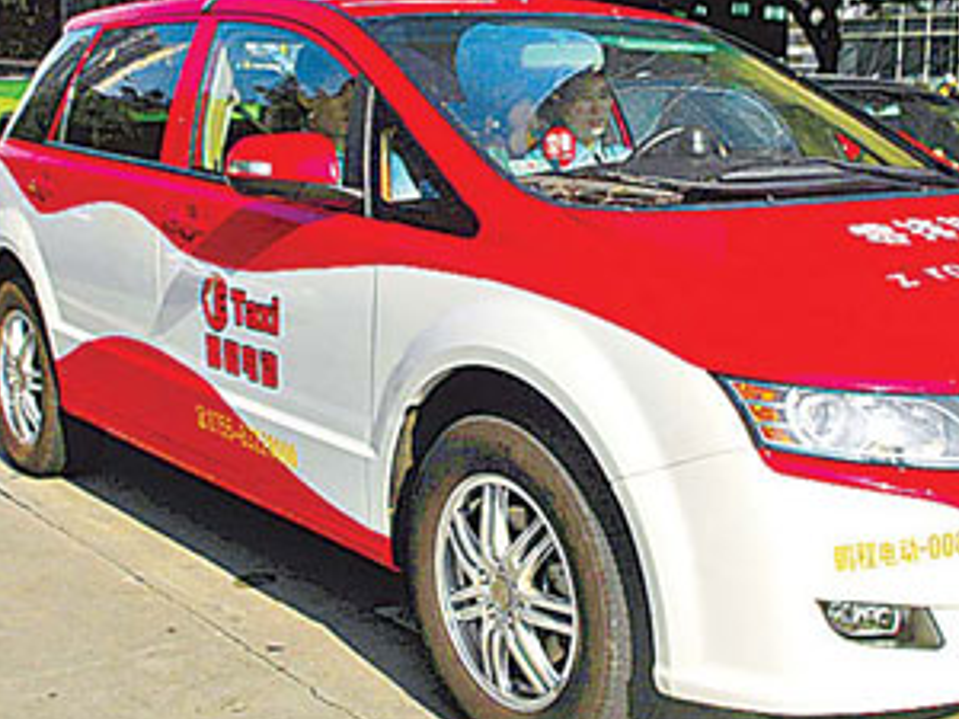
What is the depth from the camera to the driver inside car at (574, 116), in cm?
406.2
